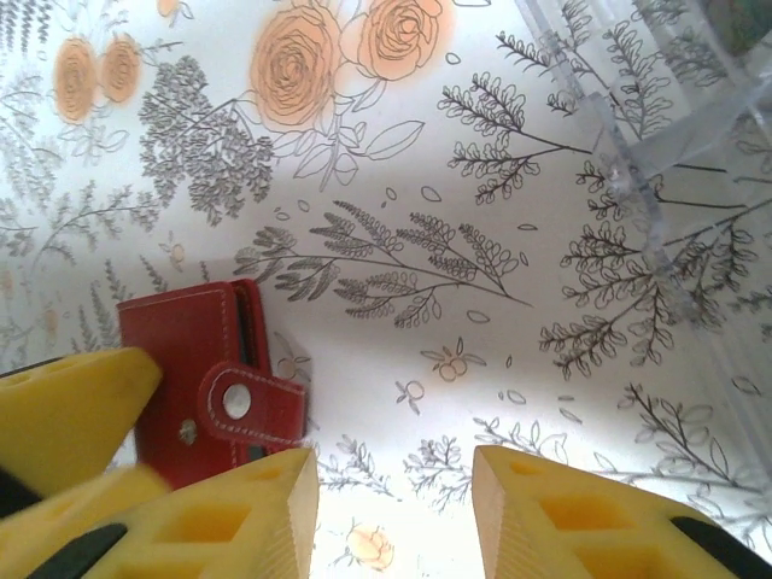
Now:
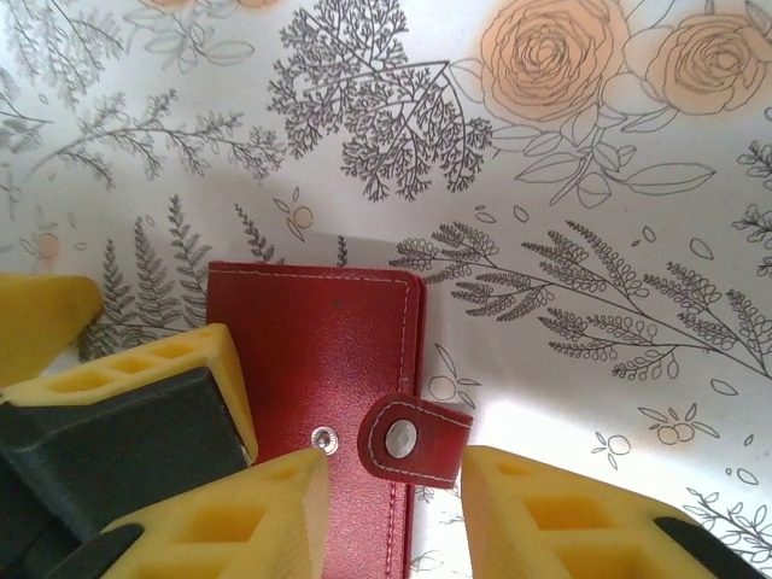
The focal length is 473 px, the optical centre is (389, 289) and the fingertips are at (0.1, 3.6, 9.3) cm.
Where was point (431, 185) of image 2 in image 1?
[245, 201]
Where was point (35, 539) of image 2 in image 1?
out of view
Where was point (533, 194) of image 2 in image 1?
[308, 186]
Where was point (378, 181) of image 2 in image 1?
[214, 209]
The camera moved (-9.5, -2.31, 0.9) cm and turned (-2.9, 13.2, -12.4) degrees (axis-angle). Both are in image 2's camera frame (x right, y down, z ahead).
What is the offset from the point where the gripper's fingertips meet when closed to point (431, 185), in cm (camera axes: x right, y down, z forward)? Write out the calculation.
Match in image 1: (245, 201)
Lens distortion: small
Corrected for the turn = (245, 201) rotated by (2.9, -13.2, 12.4) degrees = (141, 121)
Disparity in x = 141 - 431 = -290 px
Pixels from centre = 141 - 389 = -248 px
Depth = (focal length × move right - pixels from centre × move ahead) / disparity = (473 × (-9.5) - (-248) × 0.9) / (-290) = (-4493.5 - (-223.2)) / (-290) = -4270.3 / (-290) = 14.7 cm
Right of the camera = (x - centre x) × depth / focal length = (431 - 389) × 14.7 / 473 = 1.3 cm
Down from the camera = (y - centre y) × depth / focal length = (185 - 289) × 14.7 / 473 = -3.2 cm
Offset = (right, down, depth) - fingertips = (1.3, -3.2, 14.7) - (0.1, 3.6, 9.3) = (1.2, -6.8, 5.4) cm
Would closing now pinch that exact spot? no
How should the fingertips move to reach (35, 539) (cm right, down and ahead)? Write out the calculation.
Match in image 1: out of view, so can't triangulate
Depth ≈ 8.3 cm
Right of the camera = (x - centre x) × depth / focal length = (35 - 389) × 8.3 / 473 = -6.2 cm
Down from the camera = (y - centre y) × depth / focal length = (539 - 289) × 8.3 / 473 = 4.4 cm
Offset = (right, down, depth) - fingertips = (-6.2, 4.4, 8.3) - (0.1, 3.6, 9.3) = (-6.3, 0.8, -1.0) cm
Would closing now pinch that exact spot? no
